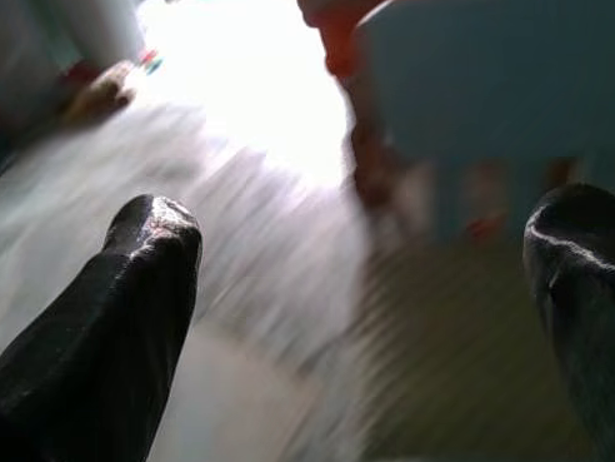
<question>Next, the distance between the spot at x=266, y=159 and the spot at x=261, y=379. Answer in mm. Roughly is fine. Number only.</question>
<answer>670</answer>
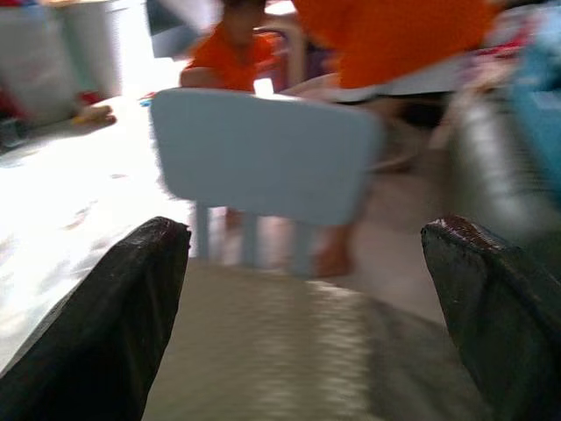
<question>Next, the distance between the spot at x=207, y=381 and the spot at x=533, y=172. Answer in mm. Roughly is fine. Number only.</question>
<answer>782</answer>
